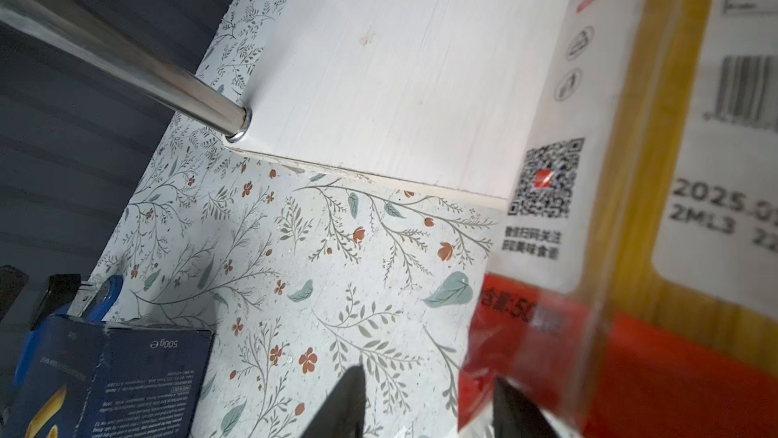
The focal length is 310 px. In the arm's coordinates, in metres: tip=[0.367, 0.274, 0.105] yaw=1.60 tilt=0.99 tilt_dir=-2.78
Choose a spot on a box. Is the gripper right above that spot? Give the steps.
Box: pixel (100, 419)
Where the gripper would land: (502, 374)
Gap right in the image ≈ -0.267 m
Gap up in the image ≈ -0.027 m
Image right, in the arm's axes = (cos(yaw), sin(yaw)) = (cos(1.60), sin(1.60)) = (-0.029, 1.000)
Image up, in the arm's axes = (-sin(yaw), cos(yaw)) = (-1.000, -0.029)
Move = gap right · image right + gap up · image up = -0.267 · (-0.029, 1.000) + (-0.027) · (-1.000, -0.029) = (0.035, -0.266) m
Target = tip + move = (0.367, 0.274) + (0.035, -0.266) = (0.402, 0.008) m
Distance to move = √(0.035² + (-0.266)²) = 0.268 m
Lined up (within 0.02 m)? 0.268 ≥ 0.02, so no
